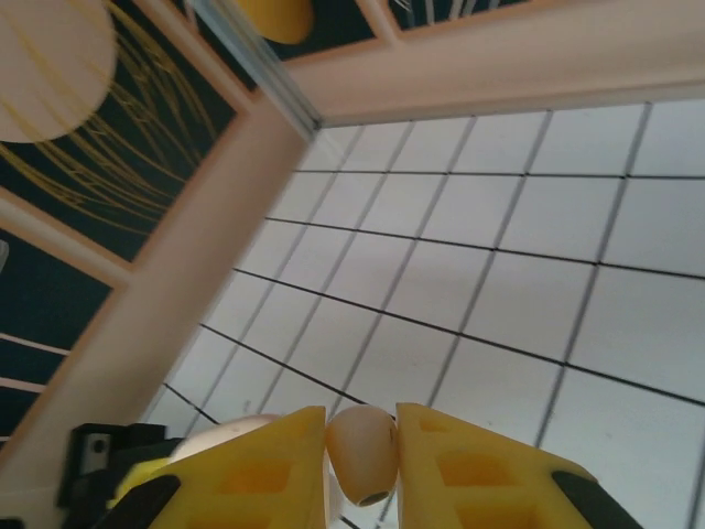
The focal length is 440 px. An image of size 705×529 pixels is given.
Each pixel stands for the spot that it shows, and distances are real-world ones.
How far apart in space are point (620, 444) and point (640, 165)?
0.27 metres

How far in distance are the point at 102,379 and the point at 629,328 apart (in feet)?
2.22

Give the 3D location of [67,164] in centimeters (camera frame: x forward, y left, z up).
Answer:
(57.9, 38.2, 14.0)

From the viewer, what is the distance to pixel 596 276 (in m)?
0.39

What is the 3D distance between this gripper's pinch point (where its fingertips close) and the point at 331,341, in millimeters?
425

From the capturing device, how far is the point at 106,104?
1.969 feet

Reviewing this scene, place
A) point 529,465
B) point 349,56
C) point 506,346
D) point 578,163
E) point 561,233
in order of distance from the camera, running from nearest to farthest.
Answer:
point 529,465 < point 506,346 < point 561,233 < point 578,163 < point 349,56

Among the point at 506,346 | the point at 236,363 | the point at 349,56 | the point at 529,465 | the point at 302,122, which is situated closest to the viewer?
the point at 529,465

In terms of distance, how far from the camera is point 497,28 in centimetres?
50.8

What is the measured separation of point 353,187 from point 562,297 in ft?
1.14

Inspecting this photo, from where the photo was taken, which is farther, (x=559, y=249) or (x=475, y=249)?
(x=475, y=249)

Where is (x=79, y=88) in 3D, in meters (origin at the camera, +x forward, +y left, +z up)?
(0.575, 0.364, 0.241)

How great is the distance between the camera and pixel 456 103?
63.7cm

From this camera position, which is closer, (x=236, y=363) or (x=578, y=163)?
(x=578, y=163)

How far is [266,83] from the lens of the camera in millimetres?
761

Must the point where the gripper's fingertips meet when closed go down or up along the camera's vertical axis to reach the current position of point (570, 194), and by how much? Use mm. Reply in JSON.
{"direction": "up", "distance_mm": 111}

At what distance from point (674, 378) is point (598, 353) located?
5.2 cm

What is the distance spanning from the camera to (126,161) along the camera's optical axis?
24.78 inches

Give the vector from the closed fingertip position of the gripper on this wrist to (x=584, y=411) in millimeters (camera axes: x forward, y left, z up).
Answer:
(246, -180, -77)

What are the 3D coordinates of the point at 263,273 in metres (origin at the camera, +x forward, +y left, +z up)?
(0.653, 0.132, -0.007)

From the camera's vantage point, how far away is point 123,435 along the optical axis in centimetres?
21.1

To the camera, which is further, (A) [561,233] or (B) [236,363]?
(B) [236,363]

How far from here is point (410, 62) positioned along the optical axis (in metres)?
0.62

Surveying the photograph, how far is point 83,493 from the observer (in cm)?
18.3

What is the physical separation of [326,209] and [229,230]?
8.08 inches

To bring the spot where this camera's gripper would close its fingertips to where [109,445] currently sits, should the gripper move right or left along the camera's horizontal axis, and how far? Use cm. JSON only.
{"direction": "left", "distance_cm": 11.7}

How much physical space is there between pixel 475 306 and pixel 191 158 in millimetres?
511
